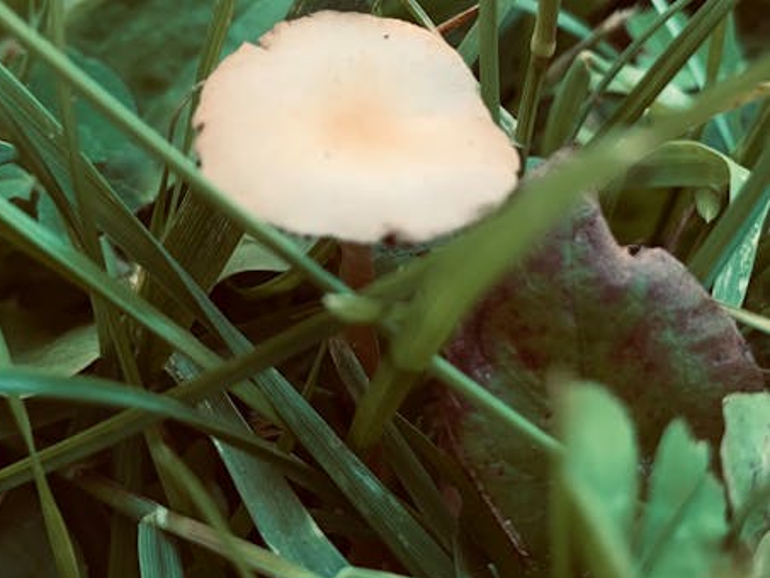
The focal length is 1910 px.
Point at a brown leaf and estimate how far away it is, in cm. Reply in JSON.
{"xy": [588, 342], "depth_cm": 21.8}
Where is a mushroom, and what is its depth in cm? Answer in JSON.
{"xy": [354, 136], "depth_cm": 19.9}
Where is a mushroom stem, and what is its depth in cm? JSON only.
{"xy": [357, 283], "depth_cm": 21.3}
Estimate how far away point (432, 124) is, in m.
0.20
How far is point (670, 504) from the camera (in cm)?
17.6
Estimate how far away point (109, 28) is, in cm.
28.9
